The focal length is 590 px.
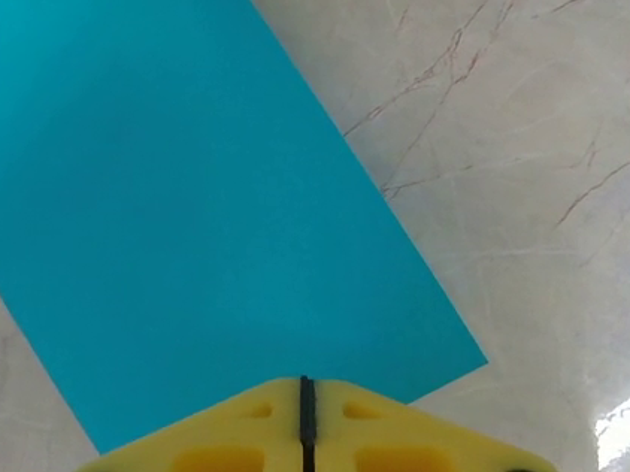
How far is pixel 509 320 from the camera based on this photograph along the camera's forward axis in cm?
12.1

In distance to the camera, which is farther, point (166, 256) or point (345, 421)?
point (166, 256)

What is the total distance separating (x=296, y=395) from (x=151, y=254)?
5.5cm

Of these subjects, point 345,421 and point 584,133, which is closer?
point 345,421

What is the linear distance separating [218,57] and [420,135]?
45 millimetres

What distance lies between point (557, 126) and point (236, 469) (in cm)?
8.9

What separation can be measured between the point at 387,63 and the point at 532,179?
0.039m

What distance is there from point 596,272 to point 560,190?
0.057 ft

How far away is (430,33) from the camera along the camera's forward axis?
0.401 feet

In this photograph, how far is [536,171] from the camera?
0.119 m

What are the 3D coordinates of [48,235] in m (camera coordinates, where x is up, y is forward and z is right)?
(0.000, 0.132, -0.060)

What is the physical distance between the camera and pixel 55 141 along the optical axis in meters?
0.134

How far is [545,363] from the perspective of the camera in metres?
0.120

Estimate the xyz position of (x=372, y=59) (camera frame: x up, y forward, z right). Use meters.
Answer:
(0.039, 0.125, 0.013)

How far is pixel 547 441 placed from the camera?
0.121m

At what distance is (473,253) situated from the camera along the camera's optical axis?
12.2 centimetres

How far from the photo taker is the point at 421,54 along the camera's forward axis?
0.123m

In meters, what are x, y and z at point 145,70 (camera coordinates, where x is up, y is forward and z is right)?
(0.035, 0.121, -0.036)

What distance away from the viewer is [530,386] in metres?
0.121

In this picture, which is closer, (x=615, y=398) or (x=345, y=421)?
(x=345, y=421)

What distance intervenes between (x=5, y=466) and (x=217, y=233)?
89 mm
